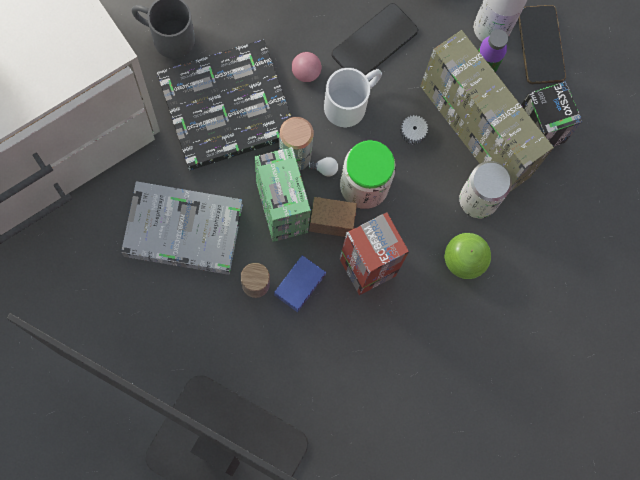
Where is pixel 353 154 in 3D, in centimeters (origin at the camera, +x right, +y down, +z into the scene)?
(5.2, -13.4, 182.3)

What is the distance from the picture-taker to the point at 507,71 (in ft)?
6.582

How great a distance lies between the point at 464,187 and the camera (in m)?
1.900

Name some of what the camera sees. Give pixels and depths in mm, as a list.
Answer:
- can (297, 139): 1825 mm

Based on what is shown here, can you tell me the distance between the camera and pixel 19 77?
161.6cm

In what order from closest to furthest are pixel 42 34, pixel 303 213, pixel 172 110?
pixel 42 34 → pixel 303 213 → pixel 172 110

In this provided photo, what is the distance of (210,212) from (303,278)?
186 millimetres

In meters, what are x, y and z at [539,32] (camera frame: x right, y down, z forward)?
(0.379, -0.359, 2.015)

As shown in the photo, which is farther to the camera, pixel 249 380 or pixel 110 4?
pixel 110 4

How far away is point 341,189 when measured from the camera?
193.0 cm

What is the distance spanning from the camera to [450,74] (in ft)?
6.008

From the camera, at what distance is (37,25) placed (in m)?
1.634

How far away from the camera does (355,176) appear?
1.816 meters

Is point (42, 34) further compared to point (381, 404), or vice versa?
point (381, 404)

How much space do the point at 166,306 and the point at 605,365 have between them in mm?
721

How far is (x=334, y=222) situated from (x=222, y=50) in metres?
0.372

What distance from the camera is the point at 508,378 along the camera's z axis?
1891mm

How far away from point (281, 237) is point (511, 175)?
15.15 inches
